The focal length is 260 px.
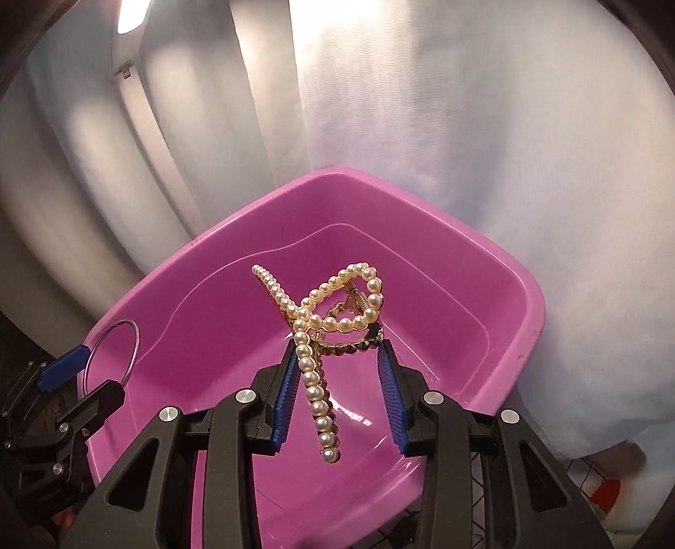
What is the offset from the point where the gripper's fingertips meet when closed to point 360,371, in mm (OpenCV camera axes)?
(27, 66, 175)

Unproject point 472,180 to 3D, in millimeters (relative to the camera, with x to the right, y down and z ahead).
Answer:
(107, -84, 172)

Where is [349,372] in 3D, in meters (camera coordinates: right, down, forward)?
(0.015, 0.104, 0.305)

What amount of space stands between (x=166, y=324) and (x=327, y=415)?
22.1cm

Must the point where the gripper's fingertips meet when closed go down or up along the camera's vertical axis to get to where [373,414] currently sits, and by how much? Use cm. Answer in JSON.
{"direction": "down", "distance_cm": 10.9}

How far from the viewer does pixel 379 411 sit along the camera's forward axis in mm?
272

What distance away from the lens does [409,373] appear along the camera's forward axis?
9.2 centimetres

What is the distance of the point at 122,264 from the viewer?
33.6cm

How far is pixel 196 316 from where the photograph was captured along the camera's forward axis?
245 millimetres

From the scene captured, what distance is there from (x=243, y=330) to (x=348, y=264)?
0.153 metres

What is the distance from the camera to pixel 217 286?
0.245 meters

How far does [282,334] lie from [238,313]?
0.258 feet

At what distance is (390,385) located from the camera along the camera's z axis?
0.089 meters

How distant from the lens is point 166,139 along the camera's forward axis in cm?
23.9

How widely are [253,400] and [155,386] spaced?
0.870ft

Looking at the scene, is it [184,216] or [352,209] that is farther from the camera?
[184,216]

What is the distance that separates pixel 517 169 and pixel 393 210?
113 millimetres

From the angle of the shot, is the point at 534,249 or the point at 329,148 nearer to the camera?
the point at 534,249

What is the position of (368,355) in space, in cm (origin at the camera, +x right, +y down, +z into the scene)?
(3.9, 8.5, 31.5)

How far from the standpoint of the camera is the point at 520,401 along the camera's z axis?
0.653ft

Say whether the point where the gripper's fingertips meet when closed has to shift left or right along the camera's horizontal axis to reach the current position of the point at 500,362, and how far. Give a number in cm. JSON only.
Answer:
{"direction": "right", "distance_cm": 8.5}

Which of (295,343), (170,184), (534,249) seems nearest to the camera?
(295,343)

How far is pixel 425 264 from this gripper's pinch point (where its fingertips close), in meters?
0.132

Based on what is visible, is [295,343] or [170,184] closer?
[295,343]

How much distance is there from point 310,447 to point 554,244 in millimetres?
313

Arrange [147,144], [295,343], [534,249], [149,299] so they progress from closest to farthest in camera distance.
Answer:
[295,343], [534,249], [149,299], [147,144]

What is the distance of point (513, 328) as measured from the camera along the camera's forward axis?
5.48 inches
